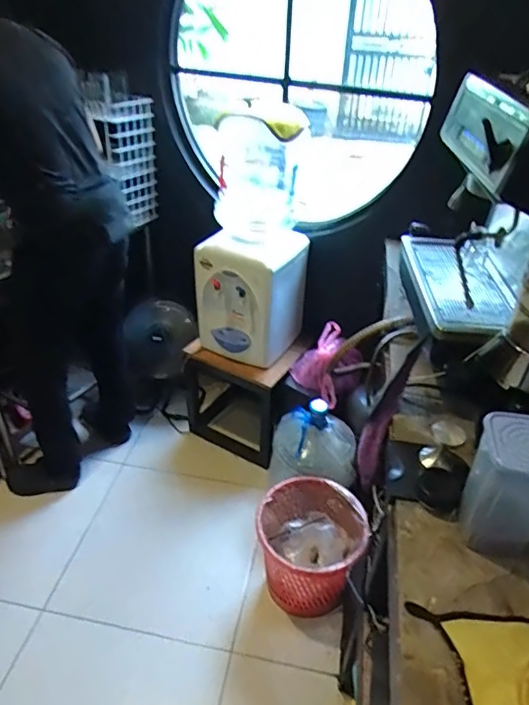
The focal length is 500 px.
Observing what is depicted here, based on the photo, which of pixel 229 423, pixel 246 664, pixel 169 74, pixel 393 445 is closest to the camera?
pixel 393 445

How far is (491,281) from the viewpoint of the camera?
1.045m

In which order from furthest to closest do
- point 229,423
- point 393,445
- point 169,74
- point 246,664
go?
point 229,423, point 169,74, point 246,664, point 393,445

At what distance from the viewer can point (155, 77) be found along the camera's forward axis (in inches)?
70.60

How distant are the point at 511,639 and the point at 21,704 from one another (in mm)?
1399

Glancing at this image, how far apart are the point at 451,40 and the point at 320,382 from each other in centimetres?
108.4

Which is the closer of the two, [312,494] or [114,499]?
[312,494]

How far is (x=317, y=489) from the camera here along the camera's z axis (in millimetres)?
1585

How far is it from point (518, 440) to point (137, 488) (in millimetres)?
1681

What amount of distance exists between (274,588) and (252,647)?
0.190 meters

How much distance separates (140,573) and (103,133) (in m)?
1.609

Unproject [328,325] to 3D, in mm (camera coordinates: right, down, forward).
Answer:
(227, -96, 1764)

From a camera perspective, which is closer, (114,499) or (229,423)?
(114,499)

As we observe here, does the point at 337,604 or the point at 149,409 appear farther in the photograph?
the point at 149,409

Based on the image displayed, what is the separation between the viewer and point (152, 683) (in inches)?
56.95

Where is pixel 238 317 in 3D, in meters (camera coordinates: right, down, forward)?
(-0.096, -0.129, 1.813)

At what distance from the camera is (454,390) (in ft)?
3.234

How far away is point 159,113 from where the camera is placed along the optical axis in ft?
6.307

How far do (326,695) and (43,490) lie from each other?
1.219m

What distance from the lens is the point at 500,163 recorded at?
2.486 feet

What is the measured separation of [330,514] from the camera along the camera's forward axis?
5.184 ft

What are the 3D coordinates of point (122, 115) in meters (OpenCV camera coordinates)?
(-0.513, -0.856, 1.789)

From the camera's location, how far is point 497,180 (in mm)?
749
